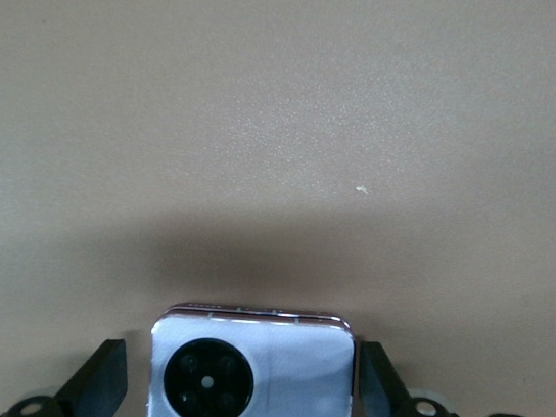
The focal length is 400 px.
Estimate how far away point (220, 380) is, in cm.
14.0
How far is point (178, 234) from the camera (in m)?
0.155
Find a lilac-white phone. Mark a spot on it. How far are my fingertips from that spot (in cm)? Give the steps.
Where the fingertips would meet: at (244, 350), depth ≈ 16.4 cm
Lilac-white phone: at (241, 374), depth ≈ 14.0 cm
Ahead = object depth - fingertip depth = 14.0 - 16.4 = -2.4 cm
Right of the fingertips ≈ 0.1 cm
Down from the fingertips ≈ -0.1 cm
Distance = √(ahead² + right² + down²) = √((-2.4)² + 0.1² + (-0.1)²) = 2.4 cm
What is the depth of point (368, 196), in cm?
15.3
